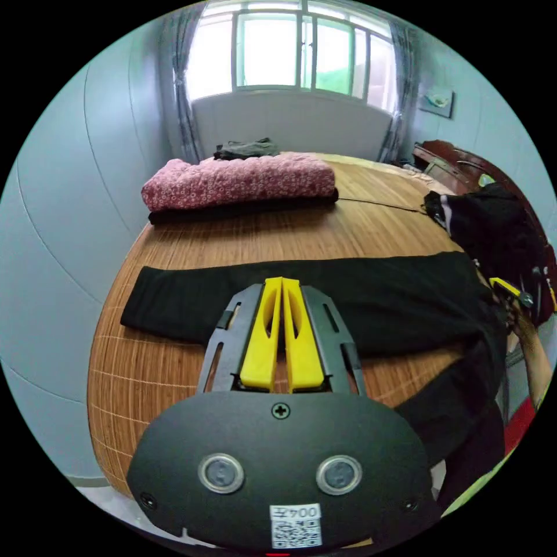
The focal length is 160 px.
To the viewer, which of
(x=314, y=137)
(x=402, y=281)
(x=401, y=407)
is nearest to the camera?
(x=401, y=407)

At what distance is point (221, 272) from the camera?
12.62 inches

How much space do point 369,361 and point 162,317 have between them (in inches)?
14.52

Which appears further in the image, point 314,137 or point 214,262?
point 314,137

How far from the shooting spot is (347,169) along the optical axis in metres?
0.842

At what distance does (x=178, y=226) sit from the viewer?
417 millimetres

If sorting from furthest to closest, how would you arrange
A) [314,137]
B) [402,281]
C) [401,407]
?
[314,137]
[402,281]
[401,407]

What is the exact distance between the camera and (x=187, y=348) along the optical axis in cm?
23.7

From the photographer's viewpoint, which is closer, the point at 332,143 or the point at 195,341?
the point at 195,341

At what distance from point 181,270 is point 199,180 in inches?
10.76

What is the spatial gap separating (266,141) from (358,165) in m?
0.694

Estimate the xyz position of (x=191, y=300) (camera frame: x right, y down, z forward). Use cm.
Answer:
(-16.3, 3.2, 27.4)

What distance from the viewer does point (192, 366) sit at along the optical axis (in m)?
0.221

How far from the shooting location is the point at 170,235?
1.276 ft

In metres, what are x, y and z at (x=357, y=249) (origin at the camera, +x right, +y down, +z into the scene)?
(0.201, -0.089, 0.394)

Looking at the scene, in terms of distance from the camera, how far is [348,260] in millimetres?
361

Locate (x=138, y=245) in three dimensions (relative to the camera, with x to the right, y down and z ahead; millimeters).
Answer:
(-408, -111, 361)

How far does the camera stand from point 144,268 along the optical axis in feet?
1.020

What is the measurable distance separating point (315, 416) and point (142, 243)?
54.6 cm

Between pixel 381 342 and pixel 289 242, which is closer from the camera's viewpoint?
pixel 381 342

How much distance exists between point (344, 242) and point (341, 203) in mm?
232

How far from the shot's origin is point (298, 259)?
14.46 inches

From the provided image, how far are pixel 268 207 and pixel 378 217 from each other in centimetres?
39.2
